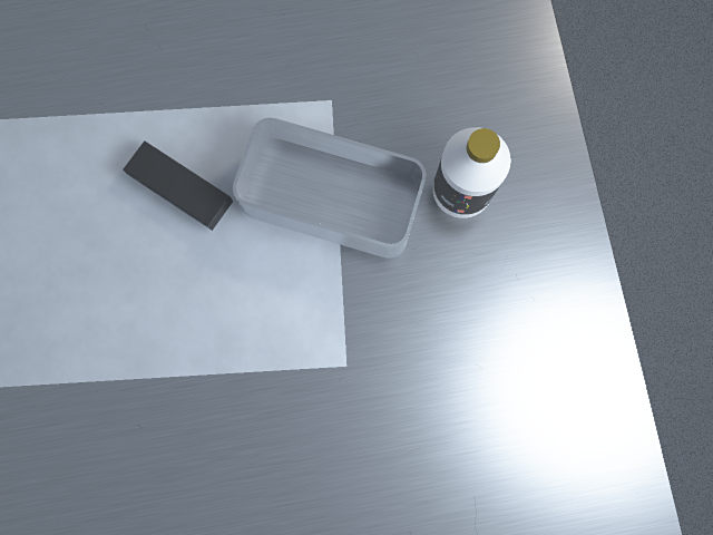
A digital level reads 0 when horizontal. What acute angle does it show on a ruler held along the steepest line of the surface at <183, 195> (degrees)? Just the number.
0
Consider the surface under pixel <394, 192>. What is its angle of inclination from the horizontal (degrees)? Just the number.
0
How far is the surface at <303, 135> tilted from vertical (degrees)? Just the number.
1
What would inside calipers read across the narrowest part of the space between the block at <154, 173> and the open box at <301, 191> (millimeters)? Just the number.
9
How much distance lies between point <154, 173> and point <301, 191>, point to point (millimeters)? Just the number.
164
